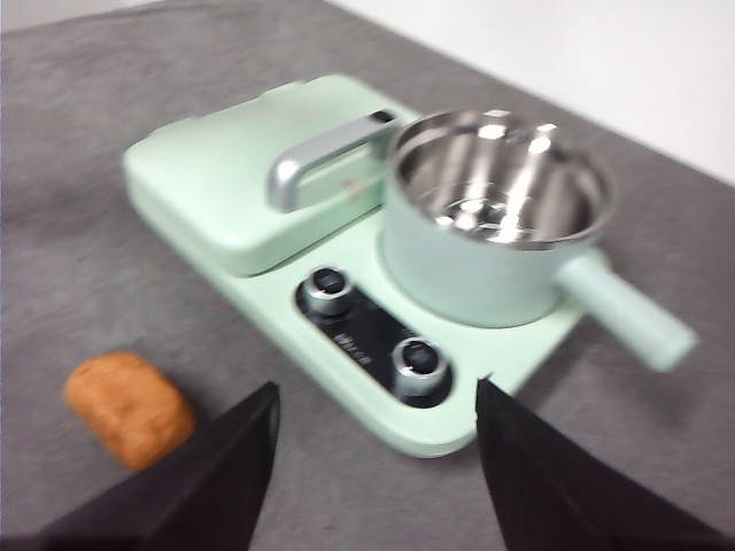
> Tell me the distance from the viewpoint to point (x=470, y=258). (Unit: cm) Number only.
32.7
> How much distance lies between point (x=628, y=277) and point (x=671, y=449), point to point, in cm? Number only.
17.9
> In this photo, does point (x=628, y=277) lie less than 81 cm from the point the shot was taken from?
yes
